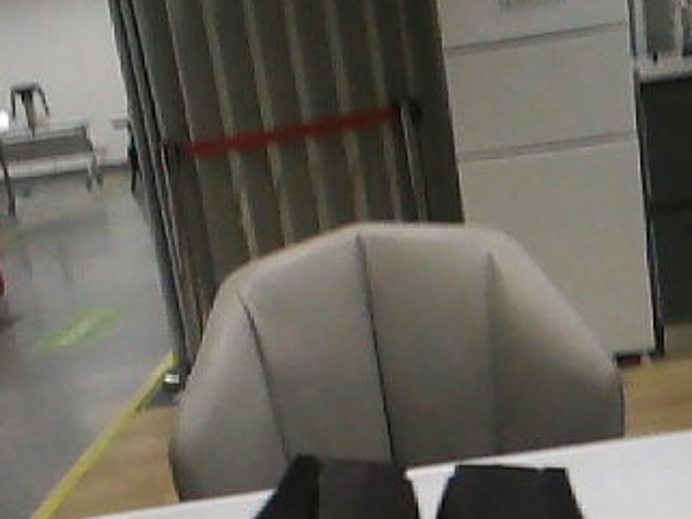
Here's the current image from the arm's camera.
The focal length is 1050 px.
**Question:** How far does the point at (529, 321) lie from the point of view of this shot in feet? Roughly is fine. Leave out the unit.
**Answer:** 4

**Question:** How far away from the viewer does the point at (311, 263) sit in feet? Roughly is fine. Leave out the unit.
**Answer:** 4

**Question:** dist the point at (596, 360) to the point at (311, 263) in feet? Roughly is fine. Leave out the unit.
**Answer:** 1

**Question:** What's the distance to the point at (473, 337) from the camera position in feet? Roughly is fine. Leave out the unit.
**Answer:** 4

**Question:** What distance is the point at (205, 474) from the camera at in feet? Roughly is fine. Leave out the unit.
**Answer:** 4

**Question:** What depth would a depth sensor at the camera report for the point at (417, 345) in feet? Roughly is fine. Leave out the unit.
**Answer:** 4

